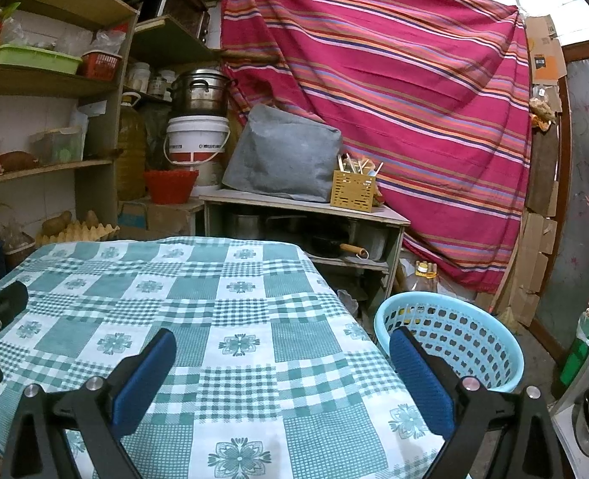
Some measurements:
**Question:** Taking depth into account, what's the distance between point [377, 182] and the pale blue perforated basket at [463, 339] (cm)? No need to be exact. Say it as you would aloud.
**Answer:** Ninety-three centimetres.

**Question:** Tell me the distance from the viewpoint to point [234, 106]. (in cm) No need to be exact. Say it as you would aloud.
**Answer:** One hundred twenty-two centimetres.

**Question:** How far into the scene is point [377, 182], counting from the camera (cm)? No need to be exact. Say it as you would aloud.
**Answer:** One hundred nineteen centimetres.

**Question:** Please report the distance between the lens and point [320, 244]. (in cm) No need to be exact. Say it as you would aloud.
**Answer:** One hundred centimetres.

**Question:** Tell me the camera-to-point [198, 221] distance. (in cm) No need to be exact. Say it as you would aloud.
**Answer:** Ninety-nine centimetres.

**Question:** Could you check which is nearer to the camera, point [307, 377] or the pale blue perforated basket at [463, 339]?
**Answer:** Point [307, 377].

